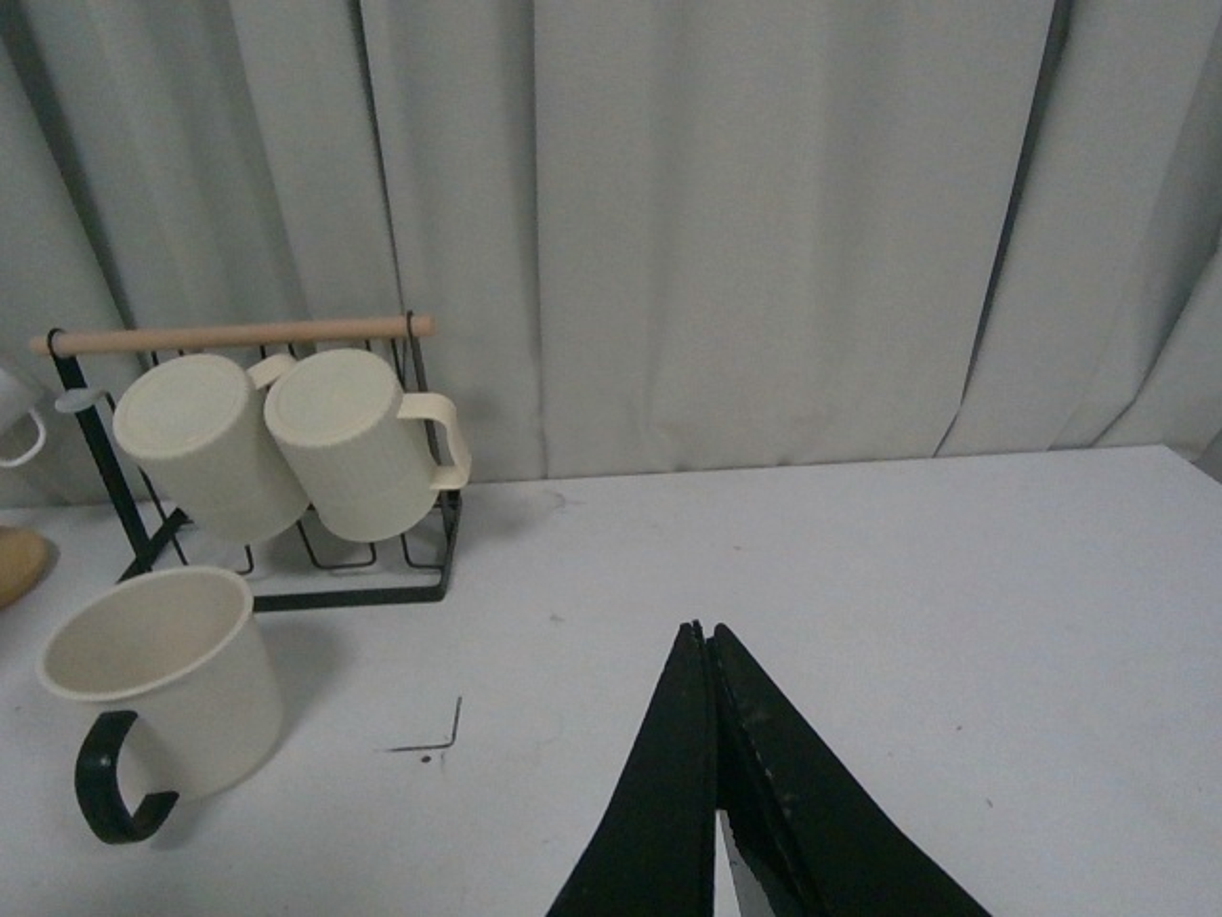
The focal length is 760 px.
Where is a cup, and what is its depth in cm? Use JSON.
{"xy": [180, 734], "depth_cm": 34.6}
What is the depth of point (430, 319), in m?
0.471
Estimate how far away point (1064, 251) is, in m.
0.526
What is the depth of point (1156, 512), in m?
0.583
